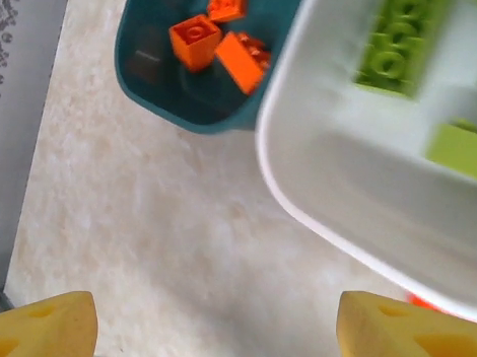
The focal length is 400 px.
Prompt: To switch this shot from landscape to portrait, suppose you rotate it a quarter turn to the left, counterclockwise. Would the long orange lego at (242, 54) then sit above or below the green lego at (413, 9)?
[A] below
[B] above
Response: A

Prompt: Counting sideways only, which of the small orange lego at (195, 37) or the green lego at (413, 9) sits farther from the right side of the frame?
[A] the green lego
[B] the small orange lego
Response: B

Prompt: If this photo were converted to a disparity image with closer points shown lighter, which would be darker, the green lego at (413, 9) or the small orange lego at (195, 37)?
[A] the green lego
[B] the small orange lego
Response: B

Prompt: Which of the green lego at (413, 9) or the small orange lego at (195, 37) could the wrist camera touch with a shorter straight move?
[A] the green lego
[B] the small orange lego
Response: A

